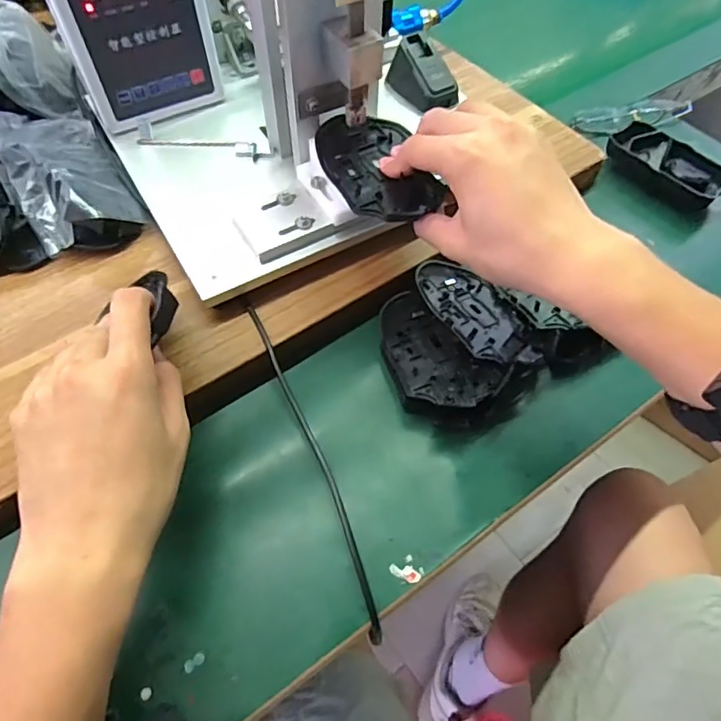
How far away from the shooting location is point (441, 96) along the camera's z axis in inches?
18.88

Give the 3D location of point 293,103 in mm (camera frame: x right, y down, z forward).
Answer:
(-47, -180, 378)

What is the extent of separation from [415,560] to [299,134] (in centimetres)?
30.8

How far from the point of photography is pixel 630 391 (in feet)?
1.253

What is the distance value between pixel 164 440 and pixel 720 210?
529 millimetres

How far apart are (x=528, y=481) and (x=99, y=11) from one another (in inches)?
17.96

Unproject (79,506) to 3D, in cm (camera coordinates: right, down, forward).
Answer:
(-12.9, 6.7, 24.2)

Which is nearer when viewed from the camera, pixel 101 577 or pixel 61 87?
pixel 101 577

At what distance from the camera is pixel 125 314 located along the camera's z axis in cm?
27.5

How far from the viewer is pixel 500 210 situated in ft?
0.987

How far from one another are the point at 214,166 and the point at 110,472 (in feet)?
0.958

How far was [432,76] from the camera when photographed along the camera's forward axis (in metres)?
0.476

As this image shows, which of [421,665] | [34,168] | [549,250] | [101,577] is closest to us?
[101,577]

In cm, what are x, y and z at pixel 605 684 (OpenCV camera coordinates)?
(22.4, 29.7, 48.1)

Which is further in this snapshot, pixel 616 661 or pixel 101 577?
pixel 616 661

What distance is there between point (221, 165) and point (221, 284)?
13.0 cm

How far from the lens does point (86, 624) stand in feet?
0.742

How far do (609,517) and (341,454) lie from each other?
372 millimetres

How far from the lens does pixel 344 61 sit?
340 mm

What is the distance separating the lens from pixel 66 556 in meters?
0.235

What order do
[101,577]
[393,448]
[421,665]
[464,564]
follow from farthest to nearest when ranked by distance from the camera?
[464,564] > [421,665] > [393,448] > [101,577]

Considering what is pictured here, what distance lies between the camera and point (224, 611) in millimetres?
311

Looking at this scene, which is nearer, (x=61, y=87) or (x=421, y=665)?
(x=61, y=87)
